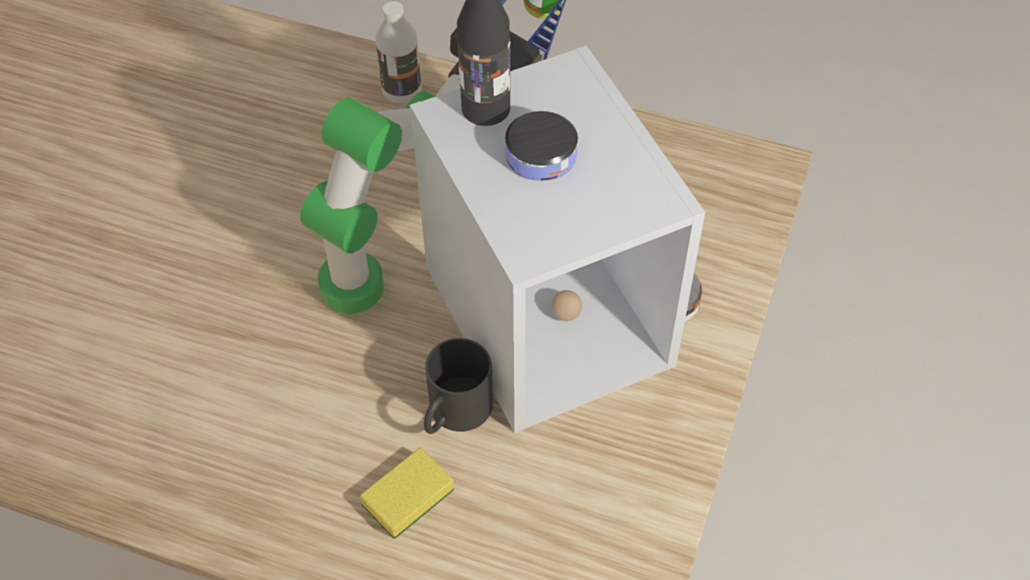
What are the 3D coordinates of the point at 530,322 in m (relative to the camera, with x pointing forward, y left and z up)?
(1.743, -0.022, -0.045)

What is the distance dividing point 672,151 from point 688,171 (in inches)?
1.81

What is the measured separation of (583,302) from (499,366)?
212mm

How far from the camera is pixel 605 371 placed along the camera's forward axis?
5.565 ft

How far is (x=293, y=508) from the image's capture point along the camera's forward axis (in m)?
1.598

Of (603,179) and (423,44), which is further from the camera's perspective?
(423,44)

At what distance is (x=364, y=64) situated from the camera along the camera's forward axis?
6.735 feet

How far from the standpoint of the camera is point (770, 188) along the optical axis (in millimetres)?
1898

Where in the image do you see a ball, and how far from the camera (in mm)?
(566, 305), 1711 mm

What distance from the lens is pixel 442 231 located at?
5.338 feet

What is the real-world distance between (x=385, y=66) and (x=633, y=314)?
0.559 meters

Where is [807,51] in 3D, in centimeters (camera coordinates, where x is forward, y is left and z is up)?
(317.2, -73.2, 59.7)

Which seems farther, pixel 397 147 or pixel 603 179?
pixel 397 147

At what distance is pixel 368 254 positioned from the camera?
179.0 centimetres

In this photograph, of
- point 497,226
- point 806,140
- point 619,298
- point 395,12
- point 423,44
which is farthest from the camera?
point 423,44

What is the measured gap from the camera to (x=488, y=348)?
5.319 feet

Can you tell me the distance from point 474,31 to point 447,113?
6.06 inches

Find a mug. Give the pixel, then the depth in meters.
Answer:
[458, 375], 1.701 meters

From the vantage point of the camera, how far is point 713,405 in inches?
66.23
